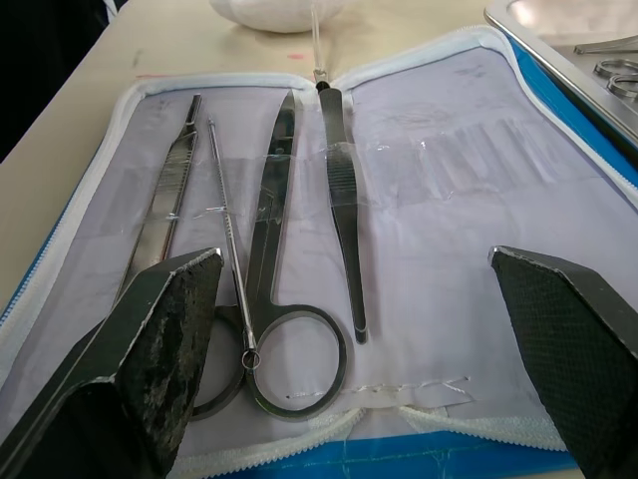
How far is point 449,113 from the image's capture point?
0.151 metres

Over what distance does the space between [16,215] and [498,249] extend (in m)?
0.153

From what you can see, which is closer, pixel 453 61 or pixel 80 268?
pixel 80 268

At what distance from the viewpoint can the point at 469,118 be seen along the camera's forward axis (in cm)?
14.8

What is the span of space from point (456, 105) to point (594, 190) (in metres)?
0.061

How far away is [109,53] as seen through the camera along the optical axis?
231 millimetres

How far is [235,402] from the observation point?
3.35 inches

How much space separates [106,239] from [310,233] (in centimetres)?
6.7

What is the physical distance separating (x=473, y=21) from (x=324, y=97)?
0.140 m

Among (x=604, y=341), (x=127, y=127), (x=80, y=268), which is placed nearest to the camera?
(x=604, y=341)

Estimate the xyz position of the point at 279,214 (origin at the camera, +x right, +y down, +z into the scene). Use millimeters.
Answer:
(-12, -6, 121)

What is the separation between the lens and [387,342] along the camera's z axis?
3.56 inches

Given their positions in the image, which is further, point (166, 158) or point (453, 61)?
point (453, 61)

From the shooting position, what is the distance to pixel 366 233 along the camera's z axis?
0.113m

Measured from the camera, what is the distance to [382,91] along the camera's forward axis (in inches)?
6.58

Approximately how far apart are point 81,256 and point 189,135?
0.197 feet

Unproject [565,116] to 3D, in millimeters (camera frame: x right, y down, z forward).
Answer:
(93, -45, 145)

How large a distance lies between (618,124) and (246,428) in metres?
0.159

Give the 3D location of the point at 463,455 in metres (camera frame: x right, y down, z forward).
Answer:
(0.028, 0.043, 0.074)

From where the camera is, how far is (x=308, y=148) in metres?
0.141

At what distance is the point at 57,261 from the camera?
0.382 ft

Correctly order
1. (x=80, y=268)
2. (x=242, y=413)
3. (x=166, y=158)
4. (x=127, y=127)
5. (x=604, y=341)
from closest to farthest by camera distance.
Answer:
(x=604, y=341) < (x=242, y=413) < (x=80, y=268) < (x=166, y=158) < (x=127, y=127)

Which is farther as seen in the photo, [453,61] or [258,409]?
[453,61]
